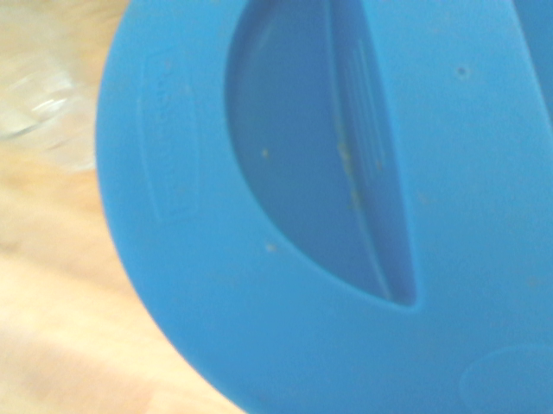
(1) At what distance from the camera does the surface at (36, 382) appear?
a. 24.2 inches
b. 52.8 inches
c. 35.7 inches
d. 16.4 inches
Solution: d.
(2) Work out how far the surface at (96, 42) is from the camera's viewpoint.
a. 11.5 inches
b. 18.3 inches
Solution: b.
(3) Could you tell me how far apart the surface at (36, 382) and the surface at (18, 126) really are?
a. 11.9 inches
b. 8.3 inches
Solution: b.
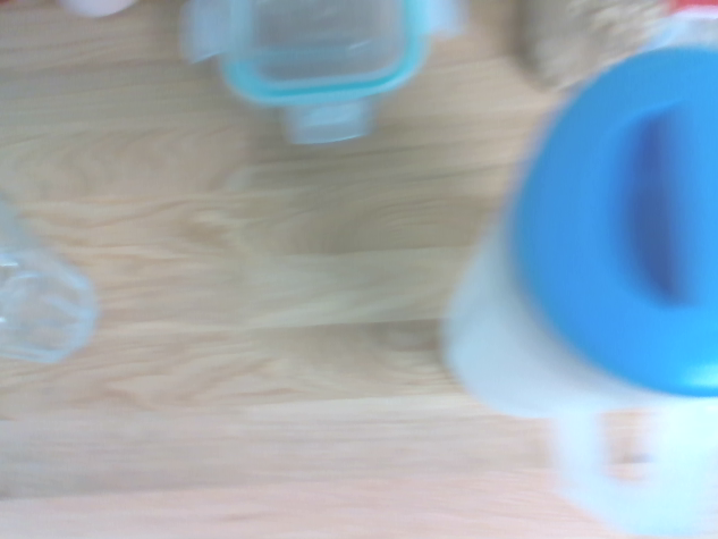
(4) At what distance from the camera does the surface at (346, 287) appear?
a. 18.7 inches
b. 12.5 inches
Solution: a.
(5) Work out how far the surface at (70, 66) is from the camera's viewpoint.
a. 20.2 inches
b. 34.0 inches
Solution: a.
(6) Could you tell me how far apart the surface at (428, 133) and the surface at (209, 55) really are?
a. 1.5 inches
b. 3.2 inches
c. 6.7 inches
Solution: c.
